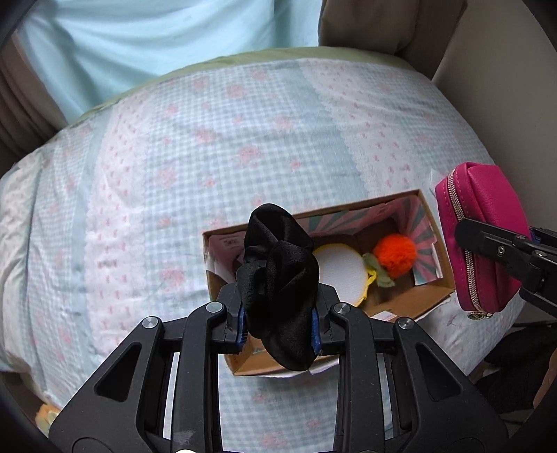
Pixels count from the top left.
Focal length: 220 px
Work out how far the scrunchie @ 279,279 is from the camera's viewpoint. No need to be exact. The scrunchie @ 279,279 sits about 8 cm away.
Teleop here, how wide is the scrunchie @ 279,279 so I can set the jaws? No need to be exact. Best guess: 3 cm.
What is the depth value of the pompom @ 395,254? No need to be exact. About 28 cm from the camera.
